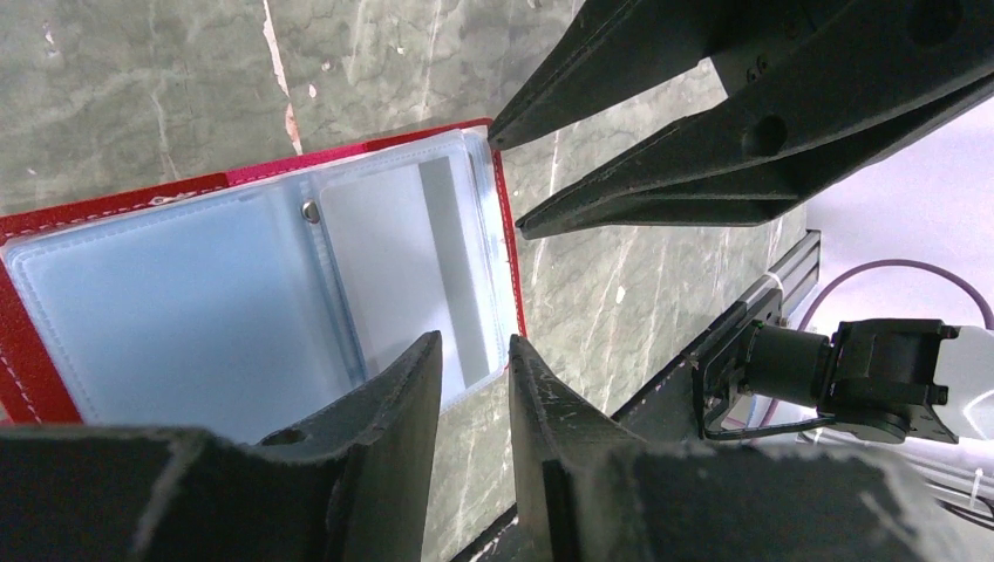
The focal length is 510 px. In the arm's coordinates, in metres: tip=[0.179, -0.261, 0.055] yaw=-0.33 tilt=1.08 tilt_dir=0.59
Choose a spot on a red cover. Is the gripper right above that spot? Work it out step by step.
Red cover: pixel (35, 401)
Where the gripper would land: (399, 326)
Error right in the image ≈ -0.094 m
Error up in the image ≈ -0.004 m
Image right, in the arm's axes = (cos(yaw), sin(yaw)) = (cos(-0.33), sin(-0.33)) = (0.946, -0.324)
Image up, in the arm's axes = (-sin(yaw), cos(yaw)) = (0.324, 0.946)
Move = error right · image right + error up · image up = -0.094 · (0.946, -0.324) + (-0.004) · (0.324, 0.946) = (-0.090, 0.027) m
Goal = tip + move = (0.179, -0.261) + (-0.090, 0.027) = (0.089, -0.234) m
Length of the move = √((-0.090)² + 0.027²) = 0.094 m
Lined up (within 0.02 m)? 0.094 ≥ 0.02, so no
